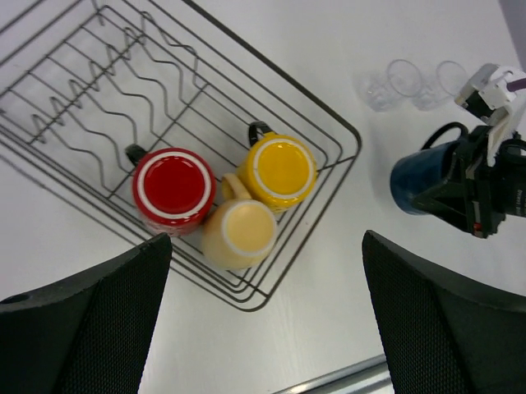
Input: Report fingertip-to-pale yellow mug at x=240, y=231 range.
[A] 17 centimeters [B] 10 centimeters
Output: A
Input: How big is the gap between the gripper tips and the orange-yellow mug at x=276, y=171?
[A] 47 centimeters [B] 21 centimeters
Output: B
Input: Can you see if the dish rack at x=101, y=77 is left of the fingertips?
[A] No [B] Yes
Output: B
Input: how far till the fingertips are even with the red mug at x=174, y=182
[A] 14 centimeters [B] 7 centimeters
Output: A
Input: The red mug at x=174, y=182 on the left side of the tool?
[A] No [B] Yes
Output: B
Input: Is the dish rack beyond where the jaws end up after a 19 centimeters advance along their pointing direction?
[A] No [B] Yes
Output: B
